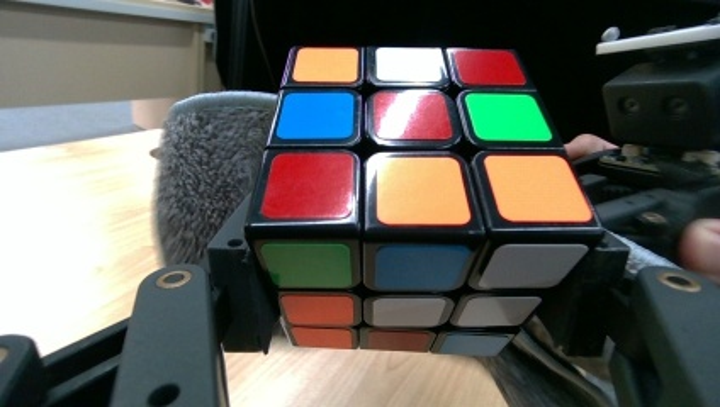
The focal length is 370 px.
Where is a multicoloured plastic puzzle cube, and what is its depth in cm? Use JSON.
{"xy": [421, 224], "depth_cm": 6.8}
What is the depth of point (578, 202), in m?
0.070
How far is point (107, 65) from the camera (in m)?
1.421
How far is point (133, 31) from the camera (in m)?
1.450
